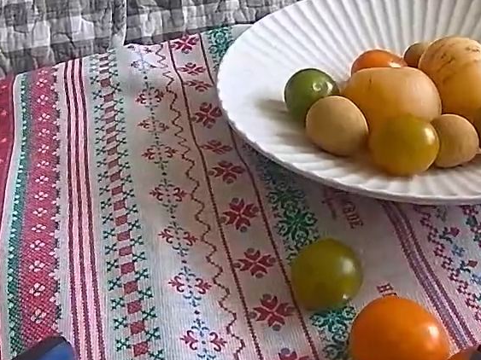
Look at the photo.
estimated depth of the piled fruit at (x=441, y=104):
31 cm
camera depth of the kiwi at (x=336, y=127):
29 cm
grip width for the kiwi at (x=336, y=127):
3 cm
d(the piled fruit at (x=441, y=104), the kiwi at (x=336, y=127)):
6 cm
